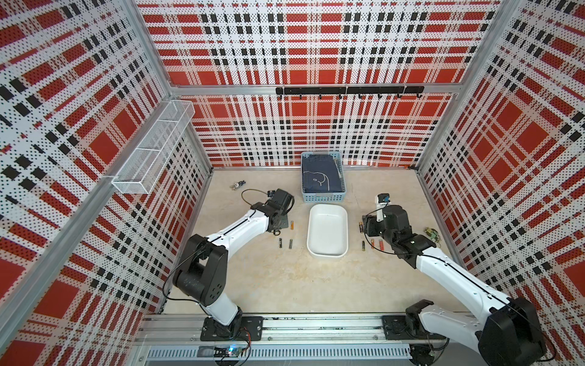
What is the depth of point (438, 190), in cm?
112.6
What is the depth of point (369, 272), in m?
0.87
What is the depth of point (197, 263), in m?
0.50
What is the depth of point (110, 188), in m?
0.61
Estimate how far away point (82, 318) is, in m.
0.56
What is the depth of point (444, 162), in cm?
107.4
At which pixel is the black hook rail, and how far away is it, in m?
(400, 89), 0.901 m
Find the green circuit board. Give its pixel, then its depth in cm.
(231, 351), 70.3 cm
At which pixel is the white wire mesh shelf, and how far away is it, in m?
(142, 170), 0.707 m
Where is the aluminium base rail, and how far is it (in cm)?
(286, 340), 73.3 cm
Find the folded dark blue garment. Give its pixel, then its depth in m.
(321, 173), 1.097 m
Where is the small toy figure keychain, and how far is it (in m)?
(234, 186), 1.130 m
